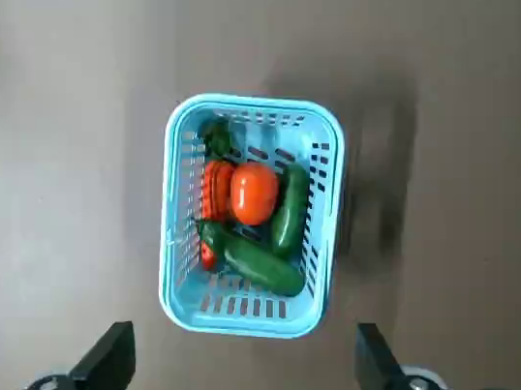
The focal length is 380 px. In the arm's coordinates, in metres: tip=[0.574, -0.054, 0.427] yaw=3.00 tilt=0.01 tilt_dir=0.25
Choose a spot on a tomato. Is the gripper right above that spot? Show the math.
Tomato: pixel (253, 194)
Going straight down, the gripper lands at: (264, 204)
Error right in the picture: about -0.015 m
Error up in the picture: about 0.015 m
Picture right, in the arm's axes = (cos(yaw), sin(yaw)) = (cos(3.00), sin(3.00)) = (-0.990, 0.141)
Picture up, in the arm's axes = (-sin(yaw), cos(yaw)) = (-0.141, -0.990)
Move = error right * picture right + error up * picture up = -0.015 * (-0.990, 0.141) + 0.015 * (-0.141, -0.990) = (0.013, -0.017) m
New position = tip + move = (0.574, -0.054) + (0.013, -0.017) = (0.587, -0.071) m
Distance to move = sqrt(0.013^2 + (-0.017)^2) = 0.021 m
Lined up (within 0.02 m)? 0.021 >= 0.02, so no
